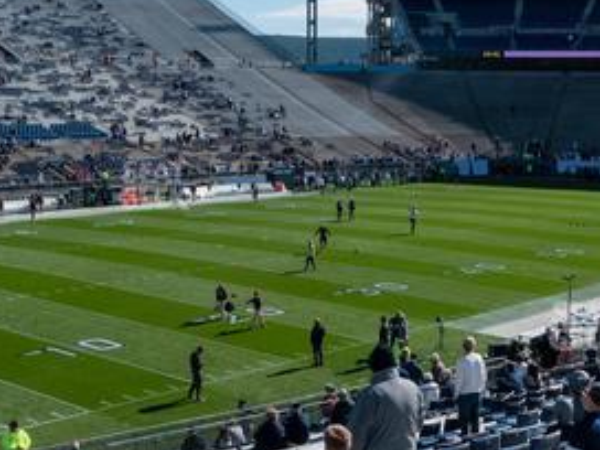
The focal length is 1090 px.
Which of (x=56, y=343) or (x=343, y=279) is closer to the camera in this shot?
(x=56, y=343)

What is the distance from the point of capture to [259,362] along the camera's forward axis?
25.4 m

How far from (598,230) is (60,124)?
36.2 m

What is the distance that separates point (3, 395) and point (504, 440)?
13.5m

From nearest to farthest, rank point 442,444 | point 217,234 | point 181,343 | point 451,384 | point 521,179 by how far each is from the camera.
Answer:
point 442,444, point 451,384, point 181,343, point 217,234, point 521,179

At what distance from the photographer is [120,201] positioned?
5482 cm

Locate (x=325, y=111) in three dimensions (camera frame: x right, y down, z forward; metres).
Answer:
(1.89, -8.26, 79.38)

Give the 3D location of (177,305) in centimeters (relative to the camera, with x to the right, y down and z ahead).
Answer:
(-344, 228, 3117)

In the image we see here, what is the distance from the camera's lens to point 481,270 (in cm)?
3564

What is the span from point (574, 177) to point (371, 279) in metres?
33.3

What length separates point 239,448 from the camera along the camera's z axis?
59.4 ft

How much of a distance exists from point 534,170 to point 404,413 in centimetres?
6154

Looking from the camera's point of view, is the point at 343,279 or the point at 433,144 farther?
the point at 433,144

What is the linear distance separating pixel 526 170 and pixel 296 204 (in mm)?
19591

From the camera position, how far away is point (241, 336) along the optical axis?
27670 mm

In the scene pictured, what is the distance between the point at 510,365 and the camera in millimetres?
19455

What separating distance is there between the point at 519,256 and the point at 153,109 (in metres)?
40.1

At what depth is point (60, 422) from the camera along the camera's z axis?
21.5 meters

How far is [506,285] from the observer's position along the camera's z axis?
33330mm

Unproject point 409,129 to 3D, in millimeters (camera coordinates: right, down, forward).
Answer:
(7955, -6959, 78720)

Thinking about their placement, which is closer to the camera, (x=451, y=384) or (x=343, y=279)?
(x=451, y=384)

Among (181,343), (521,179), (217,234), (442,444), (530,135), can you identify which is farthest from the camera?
(530,135)

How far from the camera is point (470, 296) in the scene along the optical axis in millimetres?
31714
